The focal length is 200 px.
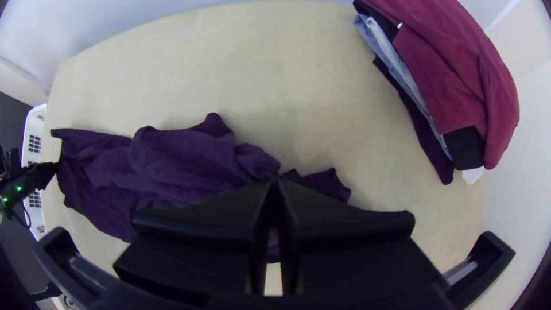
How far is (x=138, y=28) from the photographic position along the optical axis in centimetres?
31.5

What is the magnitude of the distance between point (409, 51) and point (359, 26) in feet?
0.33

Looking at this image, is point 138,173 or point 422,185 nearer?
point 138,173

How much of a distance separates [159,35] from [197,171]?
0.950 feet

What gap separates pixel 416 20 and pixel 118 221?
47.9cm

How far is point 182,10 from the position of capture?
347 millimetres

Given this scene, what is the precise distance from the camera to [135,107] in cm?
27.4

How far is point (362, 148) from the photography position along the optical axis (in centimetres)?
25.1

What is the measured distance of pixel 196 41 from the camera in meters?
0.29

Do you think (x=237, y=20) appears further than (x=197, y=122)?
Yes

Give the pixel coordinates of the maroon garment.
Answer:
(454,63)

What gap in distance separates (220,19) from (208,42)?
0.179 ft

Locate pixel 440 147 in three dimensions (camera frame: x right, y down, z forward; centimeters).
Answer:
(25.6, 2.5, 22.7)

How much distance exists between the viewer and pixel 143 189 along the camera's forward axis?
208mm

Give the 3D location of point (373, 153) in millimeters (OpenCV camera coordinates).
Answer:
(135, 30, 249)

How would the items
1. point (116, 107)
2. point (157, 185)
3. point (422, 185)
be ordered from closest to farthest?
point (157, 185) → point (422, 185) → point (116, 107)

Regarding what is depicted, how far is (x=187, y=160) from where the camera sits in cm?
20.8

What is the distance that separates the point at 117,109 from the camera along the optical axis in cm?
27.5
